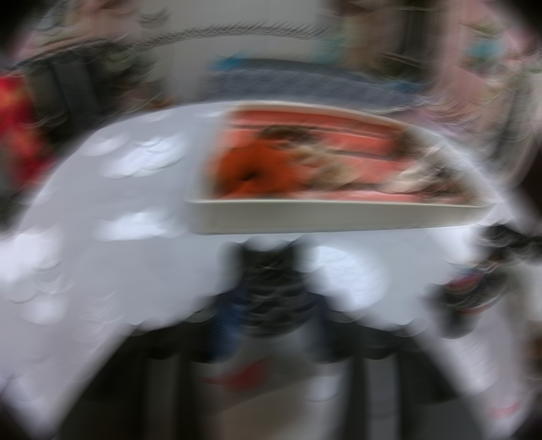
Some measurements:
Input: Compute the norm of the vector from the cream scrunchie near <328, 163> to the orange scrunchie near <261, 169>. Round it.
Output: 7 cm.
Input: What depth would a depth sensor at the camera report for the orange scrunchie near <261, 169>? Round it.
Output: 15 cm.
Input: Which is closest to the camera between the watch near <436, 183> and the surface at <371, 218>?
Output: The surface at <371, 218>.
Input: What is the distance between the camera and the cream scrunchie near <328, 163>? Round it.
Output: 18 cm.
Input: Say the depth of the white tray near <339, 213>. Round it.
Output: 15 cm.
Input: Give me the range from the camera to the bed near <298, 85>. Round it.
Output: 120 cm.
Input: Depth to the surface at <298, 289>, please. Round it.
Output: 9 cm.
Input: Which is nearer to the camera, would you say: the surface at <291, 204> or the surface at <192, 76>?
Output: The surface at <291, 204>.
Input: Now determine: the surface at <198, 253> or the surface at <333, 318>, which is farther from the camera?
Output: The surface at <198, 253>.
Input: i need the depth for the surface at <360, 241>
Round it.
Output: 16 cm.
